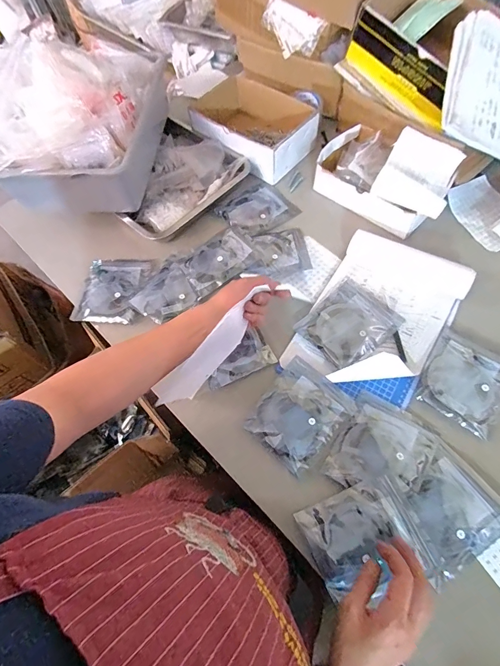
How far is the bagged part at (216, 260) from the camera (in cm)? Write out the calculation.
Edges: (188, 282), (251, 239)
Physical size ≈ 14.8 cm
Apparent size = sqrt((251 - 188)^2 + (282 - 239)^2) = 76 px
Focal length ≈ 350 px
Distance = focal length * physical size / apparent size = 350 * 14.8 / 76 = 68.2 cm
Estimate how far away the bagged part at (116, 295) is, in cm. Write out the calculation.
Edges: (72, 318), (157, 261)
Physical size ≈ 20.2 cm
Apparent size = sqrt((157 - 72)^2 + (318 - 261)^2) = 102 px
Distance = focal length * physical size / apparent size = 350 * 20.2 / 102 = 69.3 cm
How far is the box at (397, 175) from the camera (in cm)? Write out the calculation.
Edges: (324, 145), (446, 206)
Physical size ≈ 27.3 cm
Apparent size = sqrt((446 - 324)^2 + (206 - 145)^2) = 136 px
Distance = focal length * physical size / apparent size = 350 * 27.3 / 136 = 70.3 cm
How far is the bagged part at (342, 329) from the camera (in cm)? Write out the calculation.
Edges: (376, 297), (324, 357)
Physical size ≈ 13.9 cm
Apparent size = sqrt((376 - 324)^2 + (357 - 297)^2) = 79 px
Distance = focal length * physical size / apparent size = 350 * 13.9 / 79 = 61.6 cm
